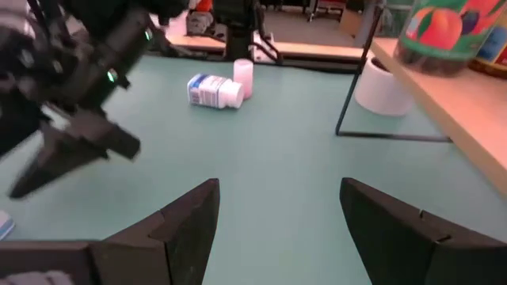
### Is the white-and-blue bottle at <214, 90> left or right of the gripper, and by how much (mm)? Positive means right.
-73

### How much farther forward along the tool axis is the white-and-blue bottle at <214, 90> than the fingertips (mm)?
304

